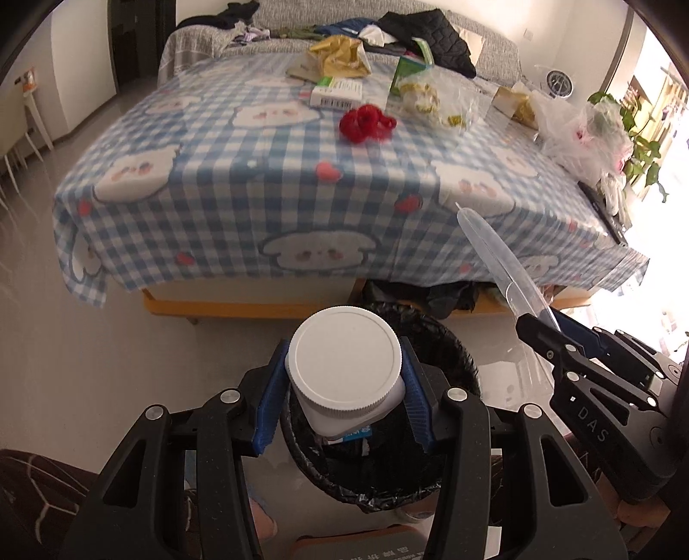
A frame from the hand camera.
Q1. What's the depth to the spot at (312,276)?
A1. It's 32.8 centimeters away.

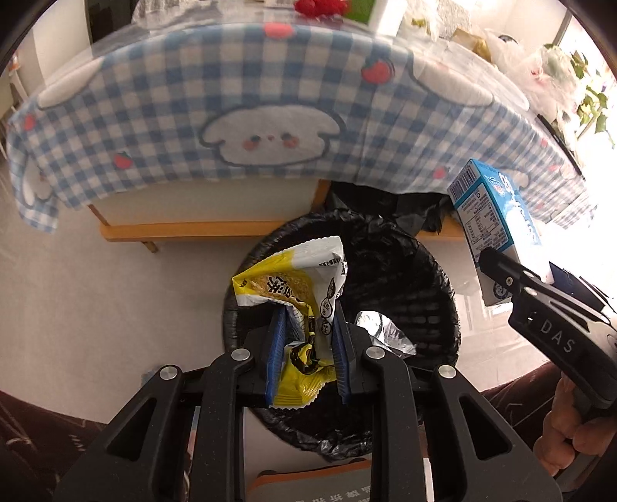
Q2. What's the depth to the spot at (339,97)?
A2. It's 15.6 centimeters away.

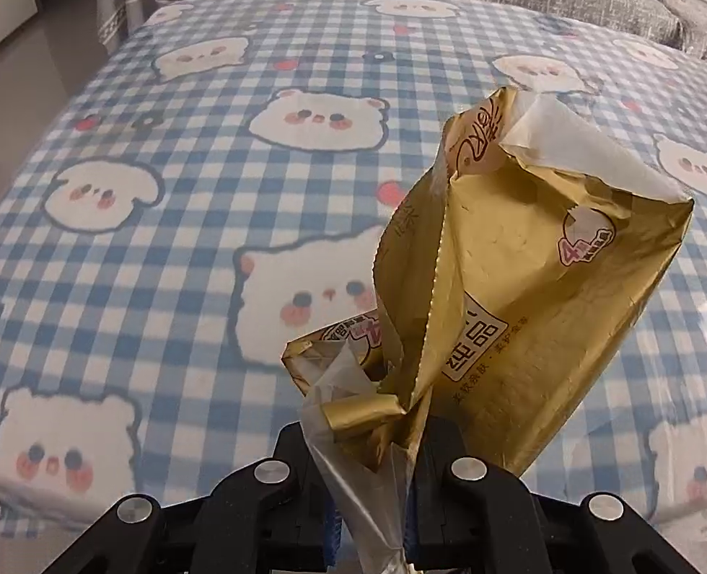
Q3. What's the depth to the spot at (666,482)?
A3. It's 16.4 centimeters away.

